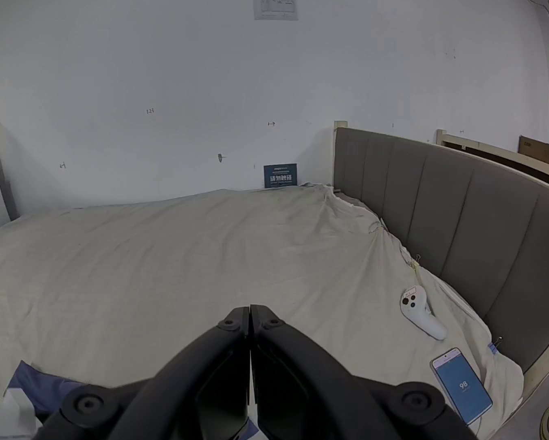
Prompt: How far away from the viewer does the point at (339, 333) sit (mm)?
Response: I'd estimate 393 mm.

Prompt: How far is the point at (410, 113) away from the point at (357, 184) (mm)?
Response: Close to 784 mm.

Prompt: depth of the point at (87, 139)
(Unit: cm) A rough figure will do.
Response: The point at (87, 139) sits about 94 cm away.

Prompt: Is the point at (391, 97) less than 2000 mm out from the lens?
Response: Yes.

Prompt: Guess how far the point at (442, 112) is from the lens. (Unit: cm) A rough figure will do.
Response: Looks like 121 cm.

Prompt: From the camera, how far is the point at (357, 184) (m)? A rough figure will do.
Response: 0.89 m, roughly.

